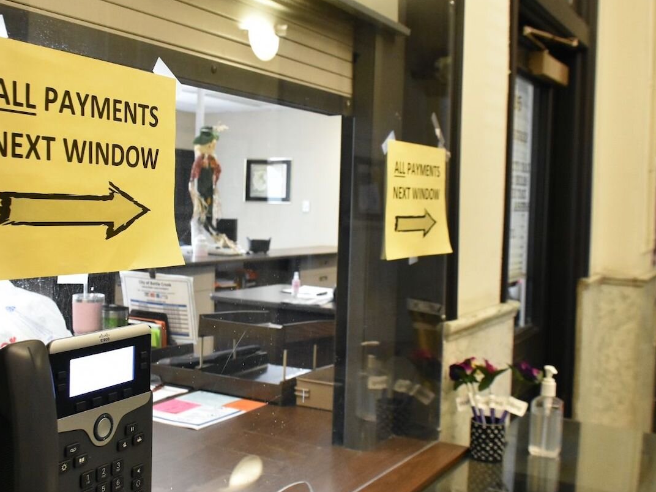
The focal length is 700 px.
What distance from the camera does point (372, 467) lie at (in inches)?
52.5

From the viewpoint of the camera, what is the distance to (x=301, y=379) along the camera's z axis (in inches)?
48.7

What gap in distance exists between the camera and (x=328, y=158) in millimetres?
1279

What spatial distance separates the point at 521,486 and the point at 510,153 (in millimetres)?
944

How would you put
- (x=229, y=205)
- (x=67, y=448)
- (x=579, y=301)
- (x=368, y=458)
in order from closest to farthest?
(x=67, y=448) → (x=229, y=205) → (x=368, y=458) → (x=579, y=301)

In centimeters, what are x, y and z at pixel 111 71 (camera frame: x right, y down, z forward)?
(-22, -18, 70)

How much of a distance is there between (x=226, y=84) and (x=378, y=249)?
1.94ft

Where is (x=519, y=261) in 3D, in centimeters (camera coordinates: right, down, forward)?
(80, 6, 298)

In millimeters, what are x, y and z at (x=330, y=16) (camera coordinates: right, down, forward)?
(5, -407, 1229)

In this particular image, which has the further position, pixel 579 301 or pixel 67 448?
pixel 579 301

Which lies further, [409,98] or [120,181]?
[409,98]

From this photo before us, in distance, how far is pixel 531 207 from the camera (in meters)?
3.13

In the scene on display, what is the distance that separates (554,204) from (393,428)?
1.94 meters

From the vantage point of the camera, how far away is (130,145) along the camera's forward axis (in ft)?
2.37

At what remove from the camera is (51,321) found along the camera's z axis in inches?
27.0

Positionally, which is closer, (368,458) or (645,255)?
(368,458)

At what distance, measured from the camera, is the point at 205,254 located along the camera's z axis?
3.03ft

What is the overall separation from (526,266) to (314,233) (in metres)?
2.02

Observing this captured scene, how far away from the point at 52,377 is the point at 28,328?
8 centimetres

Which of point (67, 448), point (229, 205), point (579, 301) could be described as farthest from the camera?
point (579, 301)

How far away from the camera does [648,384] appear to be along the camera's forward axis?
12.5 ft

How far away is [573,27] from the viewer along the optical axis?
2881mm

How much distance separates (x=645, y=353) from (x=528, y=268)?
1.04m
